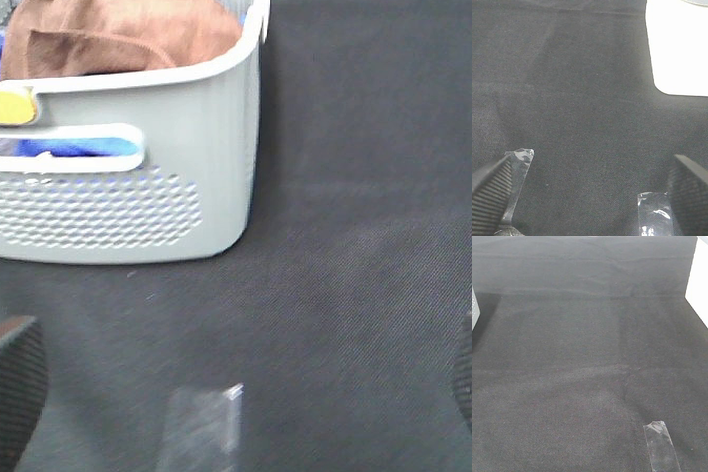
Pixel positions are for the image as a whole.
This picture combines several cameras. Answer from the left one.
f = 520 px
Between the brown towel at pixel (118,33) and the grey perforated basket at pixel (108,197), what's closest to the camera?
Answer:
the grey perforated basket
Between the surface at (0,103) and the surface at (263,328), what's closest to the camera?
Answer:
the surface at (0,103)
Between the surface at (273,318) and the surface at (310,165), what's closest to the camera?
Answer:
the surface at (273,318)
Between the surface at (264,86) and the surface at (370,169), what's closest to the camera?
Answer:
the surface at (370,169)
